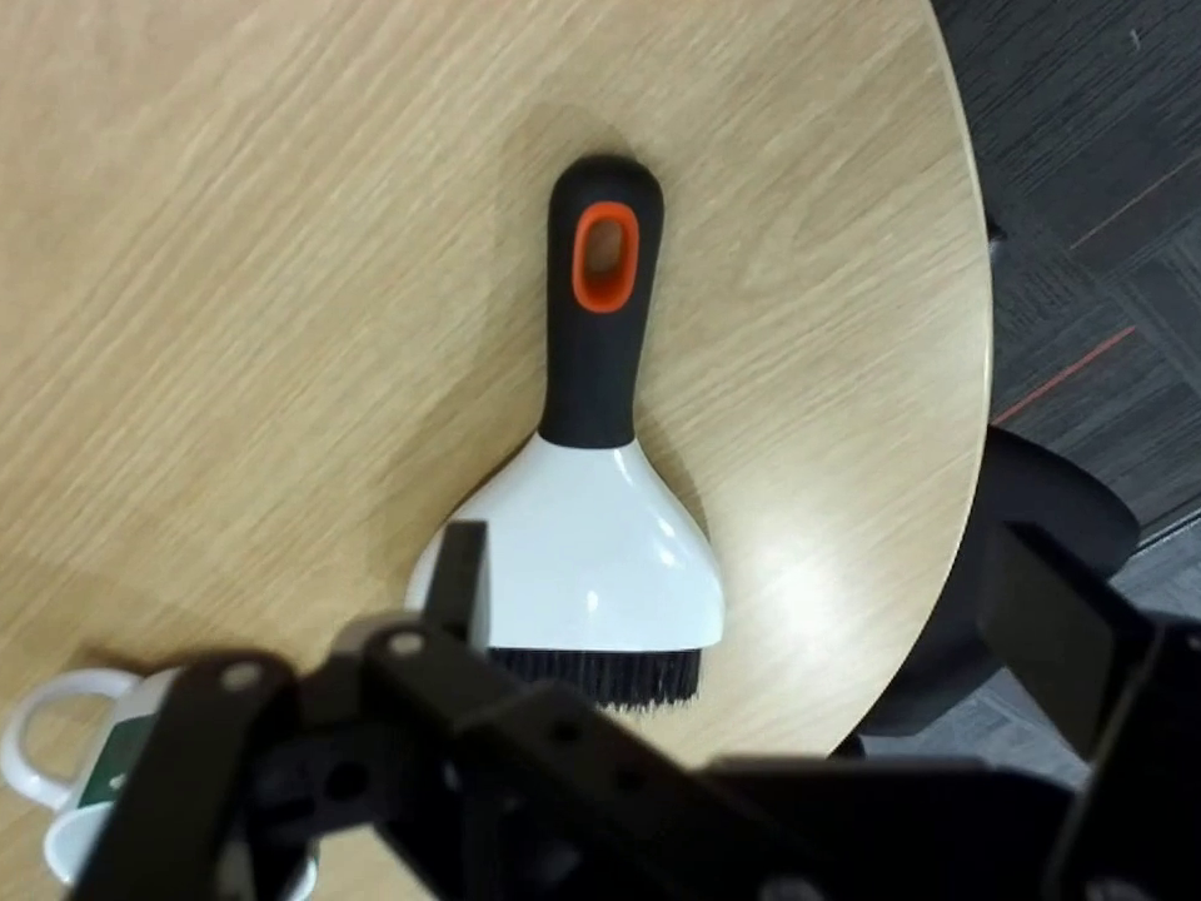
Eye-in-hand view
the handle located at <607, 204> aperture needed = 0.033 m.
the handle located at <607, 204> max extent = 0.102 m.
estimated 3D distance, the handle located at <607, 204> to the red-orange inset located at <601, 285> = 0.027 m.
